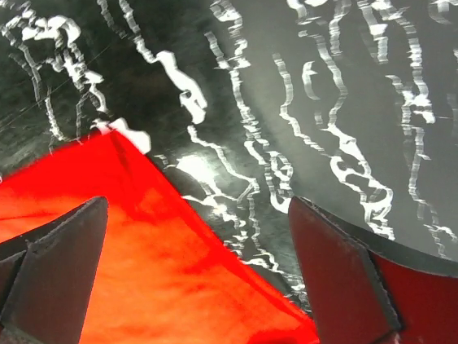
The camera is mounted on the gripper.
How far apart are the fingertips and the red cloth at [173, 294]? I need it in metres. Approximately 0.143 m
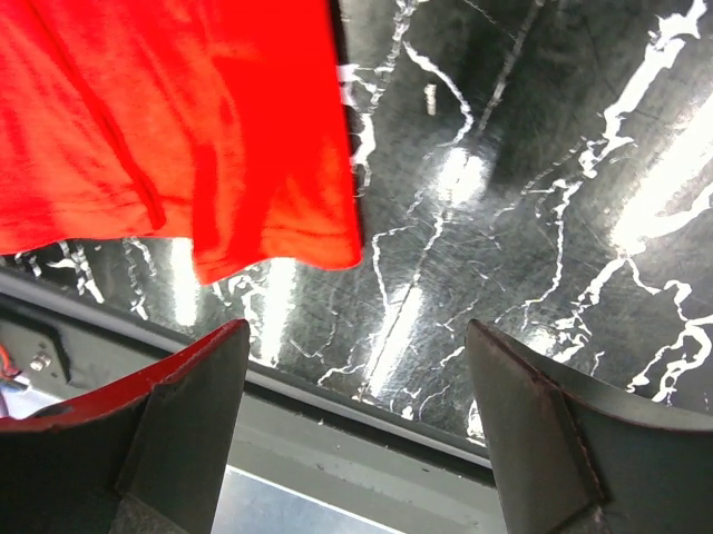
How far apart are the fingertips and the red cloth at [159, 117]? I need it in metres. Approximately 0.135 m
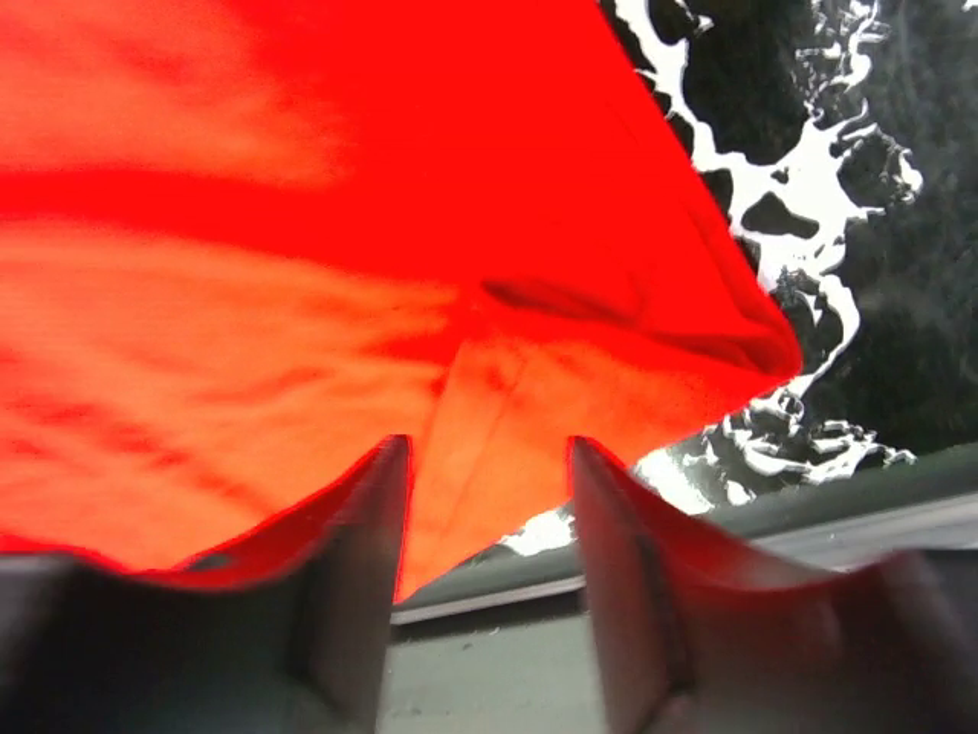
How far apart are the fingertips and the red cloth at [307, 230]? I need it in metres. Approximately 0.085 m
